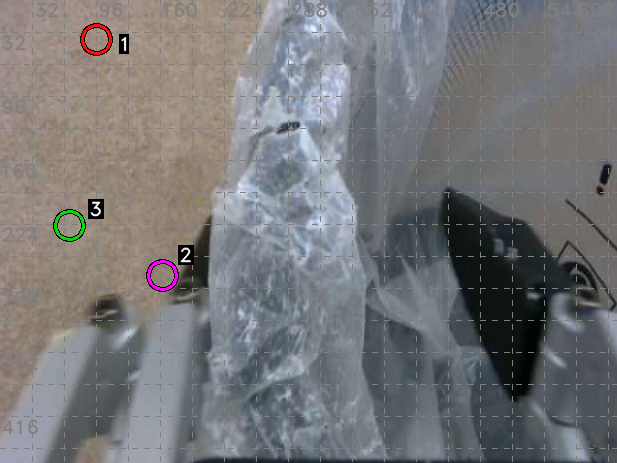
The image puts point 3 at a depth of 35.0 centimetres.
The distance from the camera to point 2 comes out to 33.8 centimetres.
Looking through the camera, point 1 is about 39.4 centimetres away.
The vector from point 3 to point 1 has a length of 15.1 centimetres.
